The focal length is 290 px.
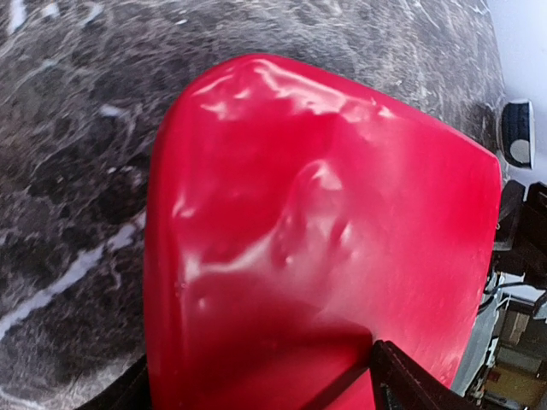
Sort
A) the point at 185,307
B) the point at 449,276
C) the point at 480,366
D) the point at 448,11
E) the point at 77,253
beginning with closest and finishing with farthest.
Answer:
the point at 185,307
the point at 77,253
the point at 449,276
the point at 448,11
the point at 480,366

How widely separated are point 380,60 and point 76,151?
0.599 ft

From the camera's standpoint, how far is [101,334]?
0.097 meters

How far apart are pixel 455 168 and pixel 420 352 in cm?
8.3

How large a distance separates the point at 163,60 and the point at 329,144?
72mm

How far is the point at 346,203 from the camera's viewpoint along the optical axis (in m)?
0.078

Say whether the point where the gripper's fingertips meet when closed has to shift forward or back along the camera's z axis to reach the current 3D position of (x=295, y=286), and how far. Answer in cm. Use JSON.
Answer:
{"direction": "back", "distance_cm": 2.0}

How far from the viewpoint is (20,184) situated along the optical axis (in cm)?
7.5

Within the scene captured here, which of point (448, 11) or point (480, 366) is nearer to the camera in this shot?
point (448, 11)

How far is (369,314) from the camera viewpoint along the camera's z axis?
0.286 ft

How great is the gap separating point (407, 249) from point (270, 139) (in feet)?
0.206

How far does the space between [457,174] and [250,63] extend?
99 mm

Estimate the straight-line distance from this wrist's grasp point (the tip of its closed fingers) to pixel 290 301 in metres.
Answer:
0.036

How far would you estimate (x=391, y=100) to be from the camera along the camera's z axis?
0.285ft

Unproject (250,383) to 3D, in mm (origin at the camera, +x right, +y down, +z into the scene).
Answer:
(-4, 47, 69)

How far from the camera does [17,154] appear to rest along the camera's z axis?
74mm

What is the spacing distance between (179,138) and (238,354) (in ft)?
0.172

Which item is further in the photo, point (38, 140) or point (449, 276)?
point (449, 276)

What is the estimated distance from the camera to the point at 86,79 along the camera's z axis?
8.3 centimetres

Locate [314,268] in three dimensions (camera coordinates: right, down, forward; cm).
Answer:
(1.3, 1.6, 7.5)

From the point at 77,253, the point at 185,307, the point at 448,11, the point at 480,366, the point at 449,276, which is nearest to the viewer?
the point at 185,307

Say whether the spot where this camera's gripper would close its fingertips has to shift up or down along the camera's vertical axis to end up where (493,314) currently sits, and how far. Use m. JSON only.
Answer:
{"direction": "down", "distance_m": 0.224}

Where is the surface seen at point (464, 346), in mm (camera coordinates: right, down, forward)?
(126, 89, 142)

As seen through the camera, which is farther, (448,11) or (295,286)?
(448,11)

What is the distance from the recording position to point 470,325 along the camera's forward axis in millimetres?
140

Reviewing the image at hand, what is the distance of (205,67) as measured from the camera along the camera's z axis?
0.108 m

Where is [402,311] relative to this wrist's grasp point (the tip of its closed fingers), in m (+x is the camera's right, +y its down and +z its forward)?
(0.048, -0.015, 0.004)
